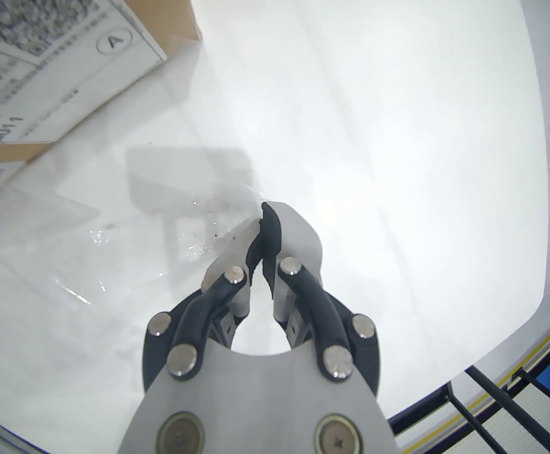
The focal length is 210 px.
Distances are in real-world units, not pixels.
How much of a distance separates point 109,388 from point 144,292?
11.0 cm

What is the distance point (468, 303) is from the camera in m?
0.187

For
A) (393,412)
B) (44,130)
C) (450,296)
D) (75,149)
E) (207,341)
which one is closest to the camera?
(207,341)

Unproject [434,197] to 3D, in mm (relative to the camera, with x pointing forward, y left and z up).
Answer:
(144, -125, 16)

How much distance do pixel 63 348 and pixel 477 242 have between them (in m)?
0.351

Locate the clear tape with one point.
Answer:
(202, 240)

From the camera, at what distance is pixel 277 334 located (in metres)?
0.166

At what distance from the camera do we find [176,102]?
0.107m

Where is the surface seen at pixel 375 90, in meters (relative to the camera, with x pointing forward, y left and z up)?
(0.116, -0.066, 0.078)

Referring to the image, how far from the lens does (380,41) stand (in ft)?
0.354

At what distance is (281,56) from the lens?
106 mm

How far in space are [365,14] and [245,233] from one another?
0.140m

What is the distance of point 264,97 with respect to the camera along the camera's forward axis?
0.365 ft

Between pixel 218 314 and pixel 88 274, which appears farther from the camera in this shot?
pixel 88 274

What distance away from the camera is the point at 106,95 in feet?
0.301

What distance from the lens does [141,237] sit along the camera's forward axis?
0.127m

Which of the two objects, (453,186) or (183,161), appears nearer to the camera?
(183,161)
